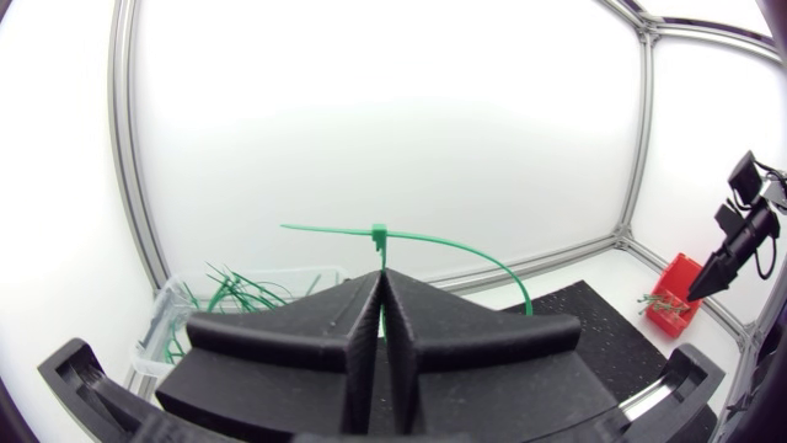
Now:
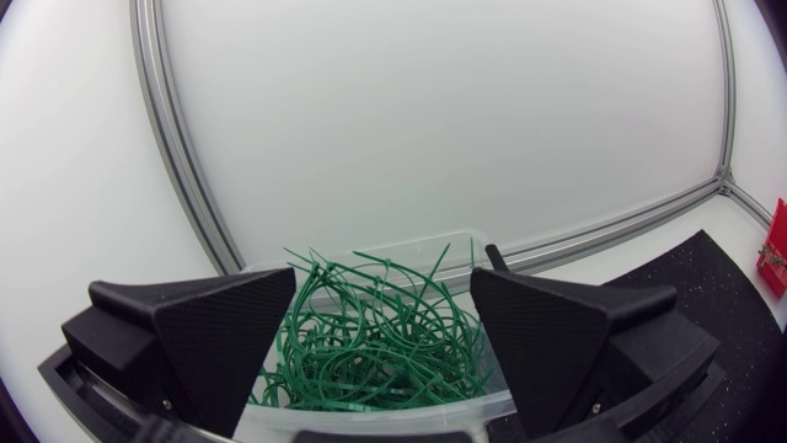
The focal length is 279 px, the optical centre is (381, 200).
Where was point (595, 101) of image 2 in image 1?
[473, 169]
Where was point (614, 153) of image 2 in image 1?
[488, 212]
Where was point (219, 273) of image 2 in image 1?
[150, 280]
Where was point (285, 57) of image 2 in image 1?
[220, 109]
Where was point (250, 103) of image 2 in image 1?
[187, 142]
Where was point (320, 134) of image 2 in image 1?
[237, 177]
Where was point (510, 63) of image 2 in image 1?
[396, 136]
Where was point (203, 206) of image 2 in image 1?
[141, 219]
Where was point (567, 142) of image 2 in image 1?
[440, 201]
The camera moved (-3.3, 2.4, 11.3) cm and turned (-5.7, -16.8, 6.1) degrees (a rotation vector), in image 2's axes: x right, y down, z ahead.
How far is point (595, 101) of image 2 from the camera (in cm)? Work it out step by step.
In image 1: (473, 169)
Lens distortion: too large to triangulate
Estimated depth ≈ 33.4 cm
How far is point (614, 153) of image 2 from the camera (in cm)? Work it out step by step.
In image 1: (488, 212)
Lens distortion: too large to triangulate
Estimated depth ≈ 37.0 cm
